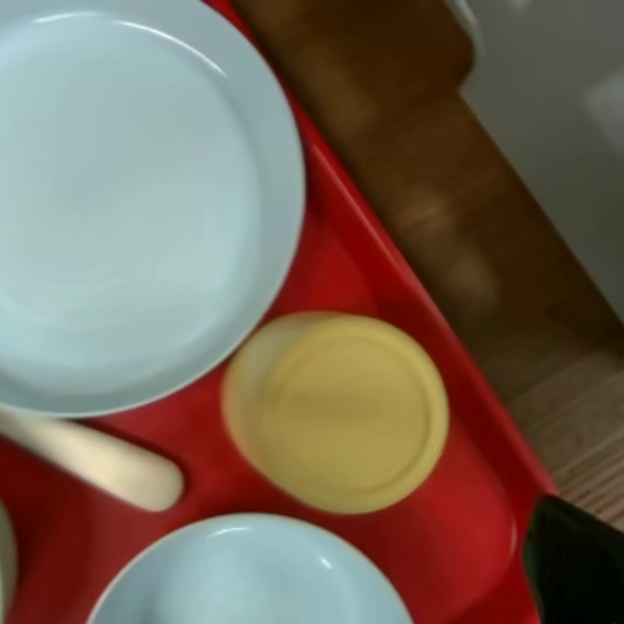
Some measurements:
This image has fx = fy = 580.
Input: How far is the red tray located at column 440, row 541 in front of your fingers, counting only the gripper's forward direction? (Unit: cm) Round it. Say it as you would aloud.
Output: Eleven centimetres
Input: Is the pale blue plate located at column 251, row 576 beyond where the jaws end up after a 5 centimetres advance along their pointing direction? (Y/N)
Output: Y
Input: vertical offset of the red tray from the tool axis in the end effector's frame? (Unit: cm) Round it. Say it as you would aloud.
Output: Down: twelve centimetres
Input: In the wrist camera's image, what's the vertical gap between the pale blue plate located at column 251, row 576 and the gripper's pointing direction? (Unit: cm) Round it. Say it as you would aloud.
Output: Down: thirteen centimetres
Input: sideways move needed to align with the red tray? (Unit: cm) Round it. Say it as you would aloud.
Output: Right: eight centimetres
